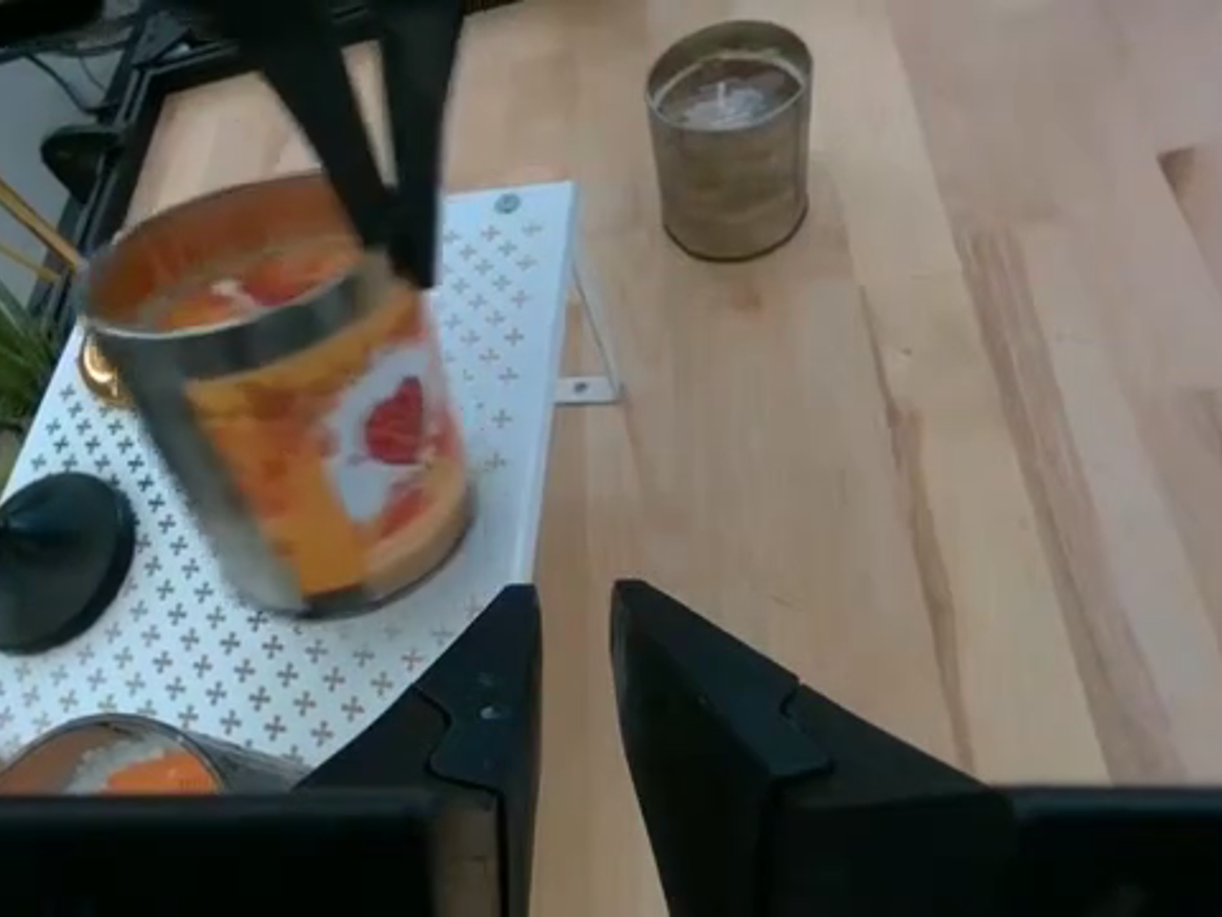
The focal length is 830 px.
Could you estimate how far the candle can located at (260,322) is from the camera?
16.9 centimetres.

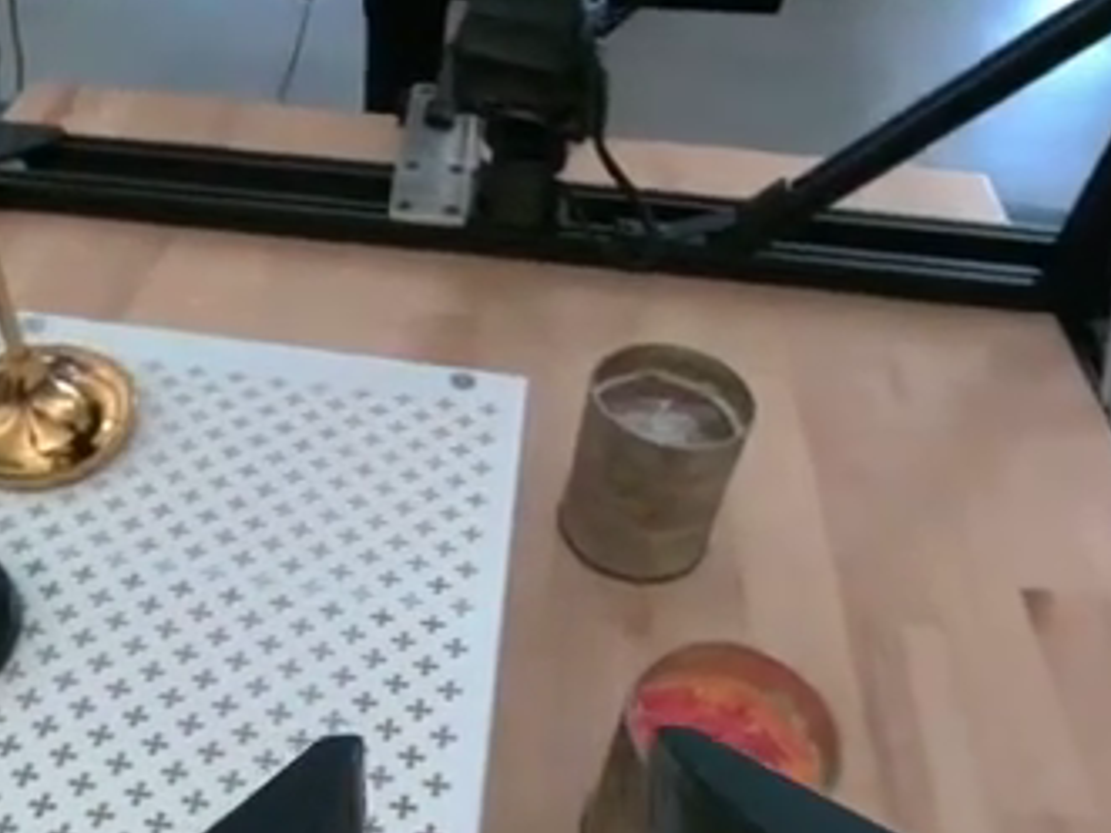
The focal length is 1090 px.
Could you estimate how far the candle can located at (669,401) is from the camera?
50.8 centimetres.

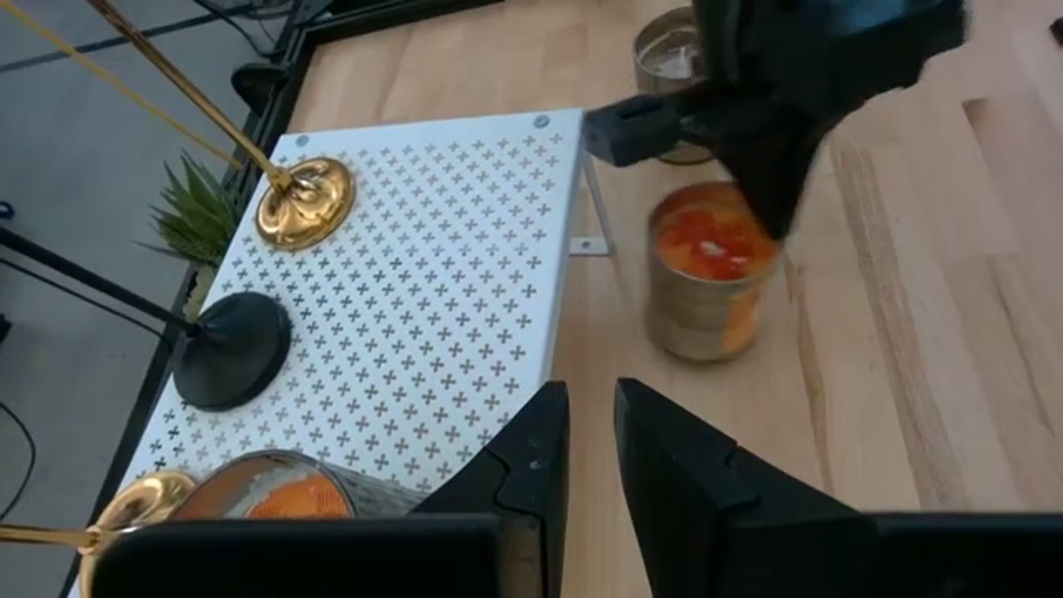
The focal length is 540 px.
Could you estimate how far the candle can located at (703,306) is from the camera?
31.2 centimetres.

